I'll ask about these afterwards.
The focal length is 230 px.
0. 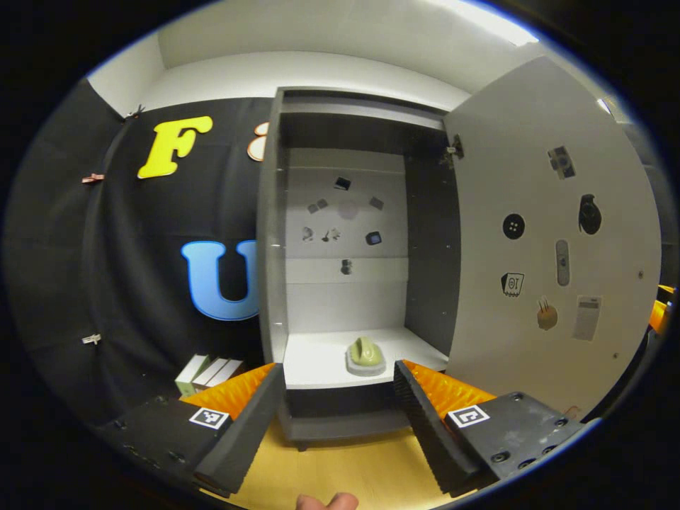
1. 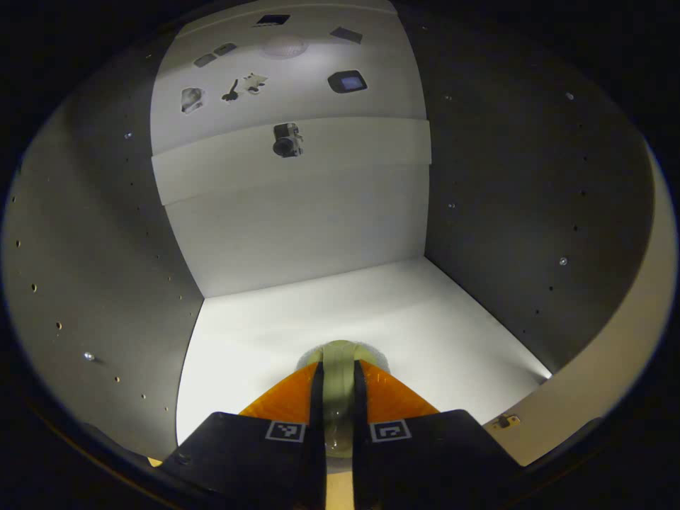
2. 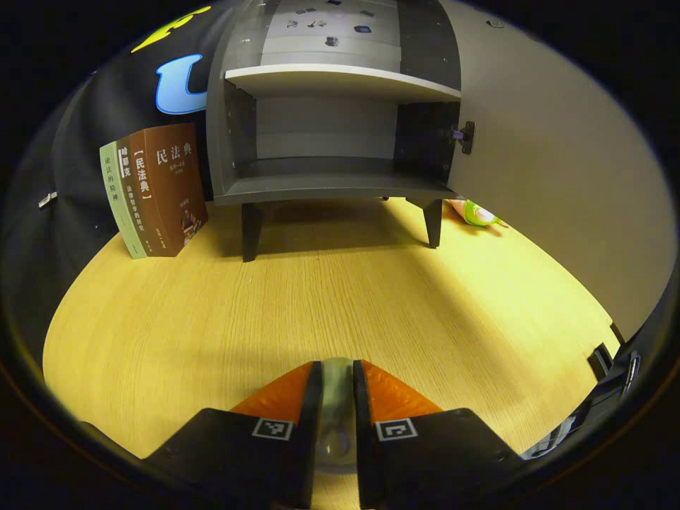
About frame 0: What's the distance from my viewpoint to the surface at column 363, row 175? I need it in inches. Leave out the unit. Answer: 26.9
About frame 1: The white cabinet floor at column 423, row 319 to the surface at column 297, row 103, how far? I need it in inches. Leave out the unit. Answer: 12.9
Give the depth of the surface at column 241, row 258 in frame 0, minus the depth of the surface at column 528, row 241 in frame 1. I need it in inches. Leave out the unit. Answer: 22.0
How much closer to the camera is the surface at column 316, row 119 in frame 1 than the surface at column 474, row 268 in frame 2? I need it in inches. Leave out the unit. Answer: 4.9
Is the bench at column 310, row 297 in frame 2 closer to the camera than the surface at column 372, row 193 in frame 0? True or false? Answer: true
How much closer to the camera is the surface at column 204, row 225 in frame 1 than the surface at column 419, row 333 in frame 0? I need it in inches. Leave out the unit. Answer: 12.8
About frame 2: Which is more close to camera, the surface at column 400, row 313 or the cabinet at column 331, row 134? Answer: surface at column 400, row 313
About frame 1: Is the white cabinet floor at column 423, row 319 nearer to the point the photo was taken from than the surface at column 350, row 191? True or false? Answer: true
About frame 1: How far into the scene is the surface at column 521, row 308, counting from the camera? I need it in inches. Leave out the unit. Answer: 6.8
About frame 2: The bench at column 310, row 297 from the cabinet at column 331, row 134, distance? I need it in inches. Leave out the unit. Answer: 16.3
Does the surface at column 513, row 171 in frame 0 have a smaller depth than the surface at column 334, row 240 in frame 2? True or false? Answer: true
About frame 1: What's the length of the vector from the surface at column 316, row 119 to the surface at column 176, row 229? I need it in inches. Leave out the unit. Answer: 9.3
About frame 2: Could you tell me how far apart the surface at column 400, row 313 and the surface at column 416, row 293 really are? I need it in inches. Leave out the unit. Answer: 1.9
